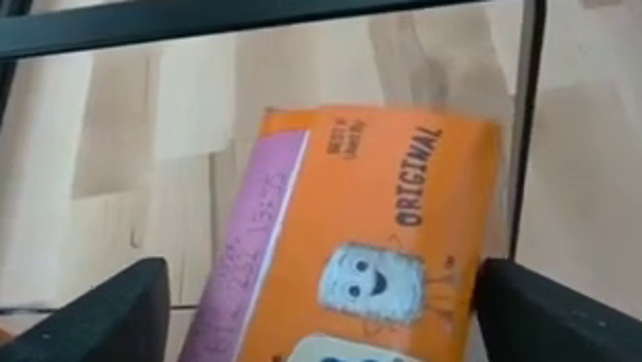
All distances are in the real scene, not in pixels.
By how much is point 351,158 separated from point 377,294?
0.022 m

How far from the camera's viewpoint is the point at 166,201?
31.8 centimetres

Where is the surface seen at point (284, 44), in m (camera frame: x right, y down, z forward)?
(-0.020, -0.074, 0.360)

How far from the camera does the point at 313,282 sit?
0.316 feet

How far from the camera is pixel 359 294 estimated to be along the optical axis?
0.094 m

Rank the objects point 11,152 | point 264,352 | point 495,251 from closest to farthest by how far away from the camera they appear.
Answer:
1. point 264,352
2. point 495,251
3. point 11,152

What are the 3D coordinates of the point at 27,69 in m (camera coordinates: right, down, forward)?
(-0.177, -0.068, 0.390)

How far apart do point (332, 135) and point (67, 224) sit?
0.252 meters

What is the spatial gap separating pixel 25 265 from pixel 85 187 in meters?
0.048

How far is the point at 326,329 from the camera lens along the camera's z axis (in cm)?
9.3

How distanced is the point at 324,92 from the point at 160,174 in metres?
0.091

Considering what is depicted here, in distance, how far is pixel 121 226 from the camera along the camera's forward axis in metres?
0.316

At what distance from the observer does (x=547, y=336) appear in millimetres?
87

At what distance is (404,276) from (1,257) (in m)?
0.282

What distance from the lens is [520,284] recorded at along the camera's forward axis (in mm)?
97

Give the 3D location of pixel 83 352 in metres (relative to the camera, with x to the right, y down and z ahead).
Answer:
(-0.025, 0.018, 0.070)

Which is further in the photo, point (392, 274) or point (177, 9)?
point (177, 9)

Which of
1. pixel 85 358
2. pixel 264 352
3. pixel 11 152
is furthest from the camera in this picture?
pixel 11 152

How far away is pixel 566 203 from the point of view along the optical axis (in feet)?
0.923

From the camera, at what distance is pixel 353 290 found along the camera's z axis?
95 mm

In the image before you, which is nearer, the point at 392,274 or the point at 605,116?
the point at 392,274

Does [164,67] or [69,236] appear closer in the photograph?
[69,236]

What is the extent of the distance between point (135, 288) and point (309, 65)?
0.271 m
